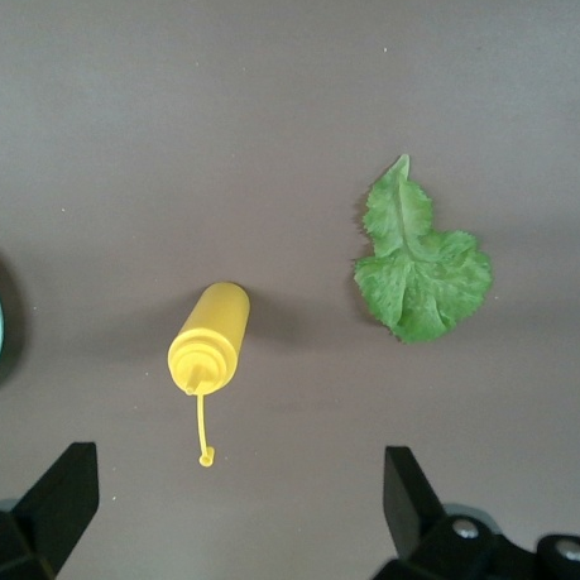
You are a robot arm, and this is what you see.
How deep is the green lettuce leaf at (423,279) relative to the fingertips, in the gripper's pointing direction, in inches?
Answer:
About 11 inches along the axis.
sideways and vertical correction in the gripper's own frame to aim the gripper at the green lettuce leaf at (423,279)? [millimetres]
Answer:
Aligning the claw with the green lettuce leaf at (423,279) in the end effector's frame takes 148 millimetres to the right and 25 millimetres up.
